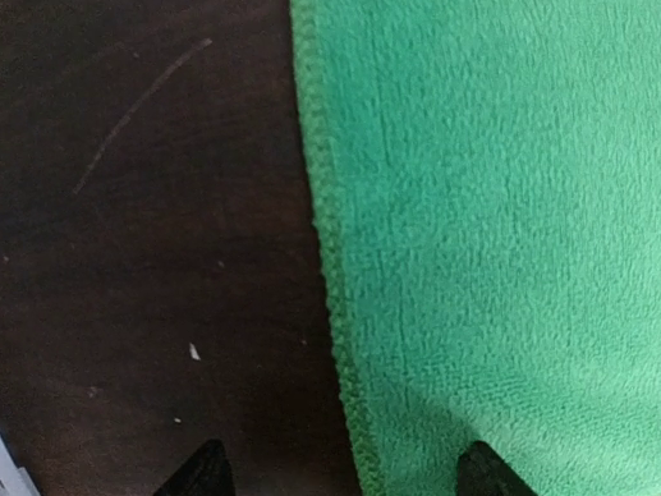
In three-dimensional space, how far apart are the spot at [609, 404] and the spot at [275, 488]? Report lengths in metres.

Straight line: 0.090 m.

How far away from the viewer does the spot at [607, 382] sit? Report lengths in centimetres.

Maybe 8.8 cm.

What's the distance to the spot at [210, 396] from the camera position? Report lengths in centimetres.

The camera is 10.2 cm from the spot at [210, 396].

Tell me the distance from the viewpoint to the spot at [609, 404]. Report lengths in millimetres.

The spot at [609, 404] sits about 88 mm away.

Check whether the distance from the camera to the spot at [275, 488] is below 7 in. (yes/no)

yes

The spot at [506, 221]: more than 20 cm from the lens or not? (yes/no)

no

